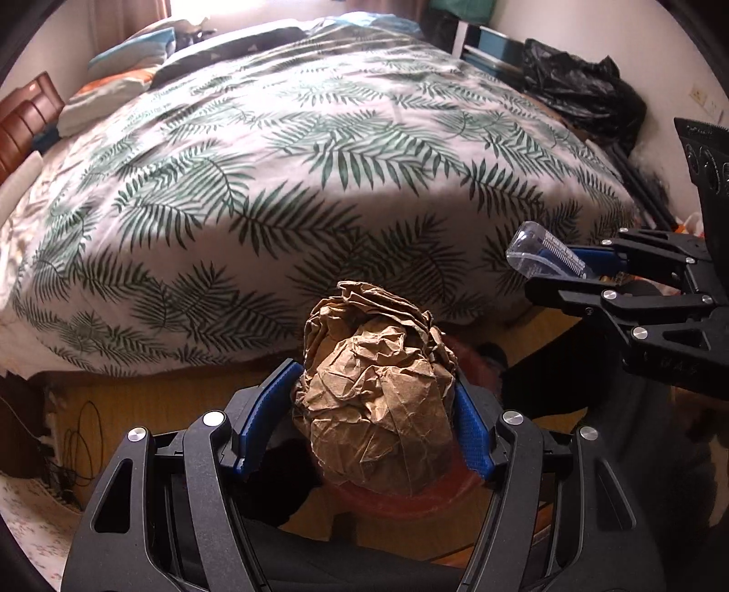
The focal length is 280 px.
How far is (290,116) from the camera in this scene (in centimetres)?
30.4

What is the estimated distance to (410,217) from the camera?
0.240 m

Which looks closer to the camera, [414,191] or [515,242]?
[515,242]

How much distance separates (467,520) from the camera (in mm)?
494

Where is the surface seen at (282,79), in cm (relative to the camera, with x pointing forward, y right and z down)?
(41.4, -15.7, -43.0)

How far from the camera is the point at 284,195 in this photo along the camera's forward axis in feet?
0.717

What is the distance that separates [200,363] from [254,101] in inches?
17.07

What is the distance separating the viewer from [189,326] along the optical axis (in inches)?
11.58

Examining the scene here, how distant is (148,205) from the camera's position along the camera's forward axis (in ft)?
0.714

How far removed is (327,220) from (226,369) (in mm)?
631

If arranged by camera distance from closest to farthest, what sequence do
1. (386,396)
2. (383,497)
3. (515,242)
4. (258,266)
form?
1. (386,396)
2. (515,242)
3. (258,266)
4. (383,497)

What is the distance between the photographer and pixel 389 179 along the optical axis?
23.1 cm

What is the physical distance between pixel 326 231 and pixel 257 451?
0.191 metres

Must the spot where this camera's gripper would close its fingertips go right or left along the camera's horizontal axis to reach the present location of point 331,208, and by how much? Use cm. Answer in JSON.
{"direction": "left", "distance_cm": 2.5}

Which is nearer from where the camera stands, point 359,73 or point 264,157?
point 264,157

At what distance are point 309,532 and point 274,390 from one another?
66.3 centimetres

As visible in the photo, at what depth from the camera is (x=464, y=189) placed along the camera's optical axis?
0.772 feet

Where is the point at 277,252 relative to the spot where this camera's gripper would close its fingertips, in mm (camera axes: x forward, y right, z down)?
(106, -74, -73)

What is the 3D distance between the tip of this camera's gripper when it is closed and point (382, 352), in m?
0.047

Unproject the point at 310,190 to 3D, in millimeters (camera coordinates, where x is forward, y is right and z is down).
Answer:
(220, -43, -89)

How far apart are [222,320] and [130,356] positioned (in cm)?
21.1

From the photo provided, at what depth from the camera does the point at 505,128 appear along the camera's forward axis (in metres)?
0.318

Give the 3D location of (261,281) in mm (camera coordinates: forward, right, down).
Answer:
(260, -98, -15)

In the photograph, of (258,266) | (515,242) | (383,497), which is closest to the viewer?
(515,242)

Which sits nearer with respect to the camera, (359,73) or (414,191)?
(414,191)

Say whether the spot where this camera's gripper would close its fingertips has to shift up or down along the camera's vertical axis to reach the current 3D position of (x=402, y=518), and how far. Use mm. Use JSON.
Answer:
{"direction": "down", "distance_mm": 280}

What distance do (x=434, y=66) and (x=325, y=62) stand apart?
0.267m
